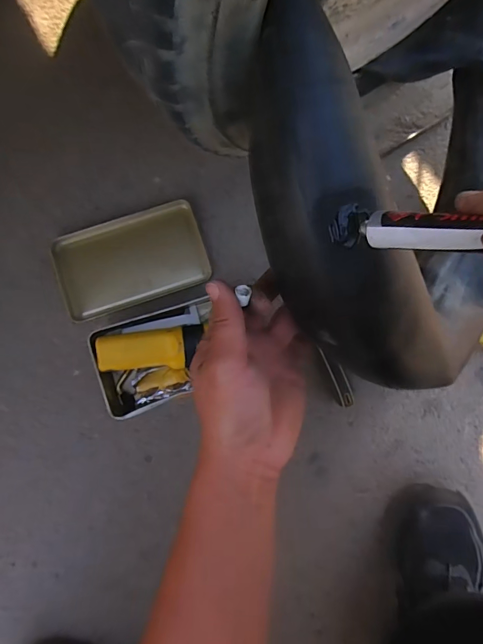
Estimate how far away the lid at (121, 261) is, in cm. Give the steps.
Endpoints: (59, 284), (201, 236)
True span ≈ 17.9 cm
Span in pixels = sqrt((201 - 59)^2 + (284 - 236)^2) = 150 px
Focal length ≈ 410 px
Depth = focal length * true span / span in pixels = 410 * 17.9 / 150 = 48.9 cm
